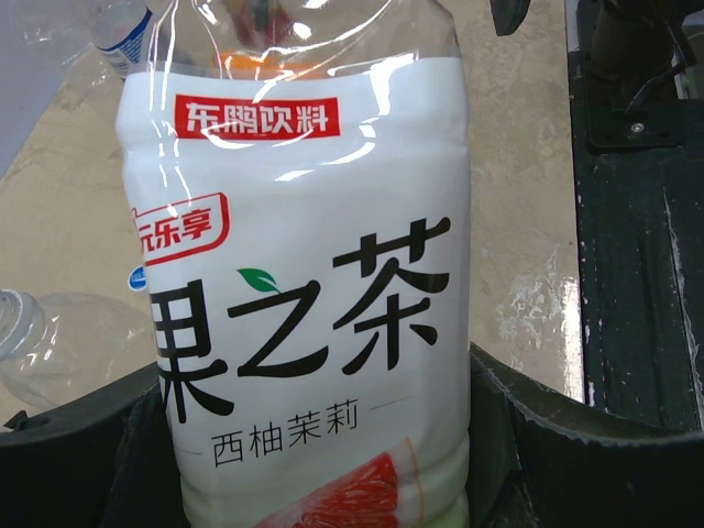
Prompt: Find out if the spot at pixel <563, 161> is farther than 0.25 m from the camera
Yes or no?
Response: Yes

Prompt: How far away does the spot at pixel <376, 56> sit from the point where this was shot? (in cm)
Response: 7.3

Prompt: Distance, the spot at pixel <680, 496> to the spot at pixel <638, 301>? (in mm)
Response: 304

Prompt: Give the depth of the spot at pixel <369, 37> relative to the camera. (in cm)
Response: 7.5

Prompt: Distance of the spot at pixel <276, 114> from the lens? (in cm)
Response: 7.0

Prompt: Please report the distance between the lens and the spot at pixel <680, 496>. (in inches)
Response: 1.8

